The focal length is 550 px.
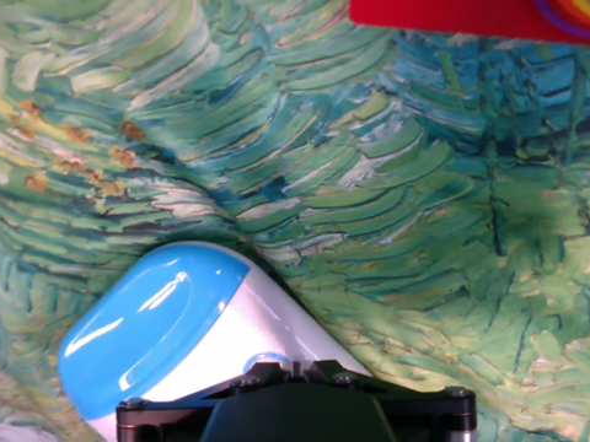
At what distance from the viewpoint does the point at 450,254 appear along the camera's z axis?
27.0 centimetres

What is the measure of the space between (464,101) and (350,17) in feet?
0.199

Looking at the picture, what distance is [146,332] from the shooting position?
0.296 meters

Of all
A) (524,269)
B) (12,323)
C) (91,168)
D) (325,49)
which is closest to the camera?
(325,49)

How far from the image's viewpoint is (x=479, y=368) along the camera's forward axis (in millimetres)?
292

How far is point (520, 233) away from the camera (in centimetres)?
25.8

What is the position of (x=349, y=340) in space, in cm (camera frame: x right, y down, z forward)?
(3.0, 6.5, 30.0)

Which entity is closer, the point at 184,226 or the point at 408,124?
the point at 408,124

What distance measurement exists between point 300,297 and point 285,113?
3.83 inches

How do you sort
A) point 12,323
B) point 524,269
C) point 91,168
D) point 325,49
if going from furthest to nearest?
1. point 12,323
2. point 91,168
3. point 524,269
4. point 325,49

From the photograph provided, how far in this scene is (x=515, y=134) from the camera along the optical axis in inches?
9.49

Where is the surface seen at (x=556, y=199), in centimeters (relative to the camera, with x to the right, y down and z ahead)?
(11.7, -1.0, 24.8)

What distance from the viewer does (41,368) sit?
0.350 metres

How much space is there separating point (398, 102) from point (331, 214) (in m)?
0.063

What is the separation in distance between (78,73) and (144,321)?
0.423ft

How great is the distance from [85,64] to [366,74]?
133 mm

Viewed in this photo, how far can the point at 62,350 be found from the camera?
0.323 metres

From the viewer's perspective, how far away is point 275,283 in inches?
11.53

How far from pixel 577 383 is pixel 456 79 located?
6.69 inches

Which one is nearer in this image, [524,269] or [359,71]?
[359,71]

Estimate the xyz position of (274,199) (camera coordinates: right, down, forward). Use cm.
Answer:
(-1.0, -1.1, 27.4)

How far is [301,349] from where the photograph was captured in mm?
288
